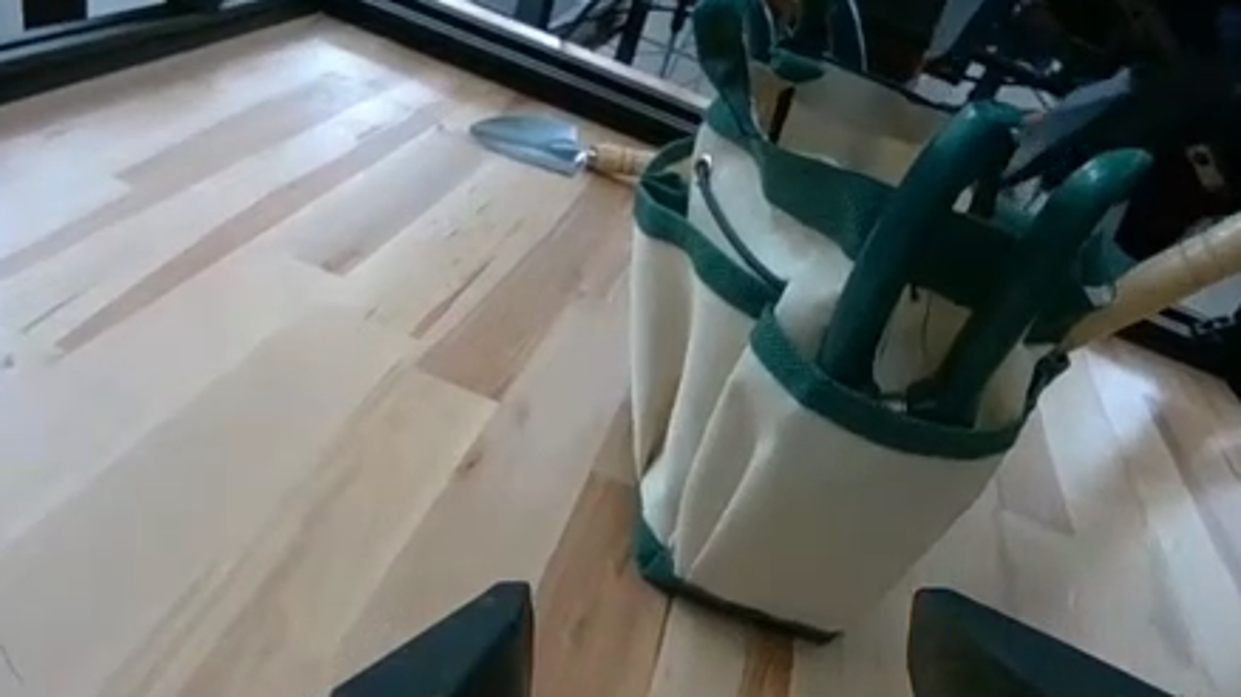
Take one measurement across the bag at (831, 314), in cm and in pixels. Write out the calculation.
Actual size: about 16.7 cm
Edge pixels: (718, 604), (915, 100)
Apparent size = sqrt((915 - 718)^2 + (604 - 100)^2) = 541 px
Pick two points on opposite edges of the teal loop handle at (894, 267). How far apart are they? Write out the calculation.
Actual size: about 7.2 cm
Edge pixels: (831, 374), (994, 102)
Apparent size = sqrt((994 - 831)^2 + (374 - 102)^2) = 317 px
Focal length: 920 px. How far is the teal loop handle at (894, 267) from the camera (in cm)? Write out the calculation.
Depth = focal length * actual size / apparent size = 920 * 7.2 / 317 = 20.9 cm
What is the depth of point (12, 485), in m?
0.269
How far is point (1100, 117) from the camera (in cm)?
31.6
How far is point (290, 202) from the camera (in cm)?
45.1
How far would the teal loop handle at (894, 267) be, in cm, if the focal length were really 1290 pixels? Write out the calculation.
Depth = focal length * actual size / apparent size = 1290 * 7.2 / 317 = 29.3 cm
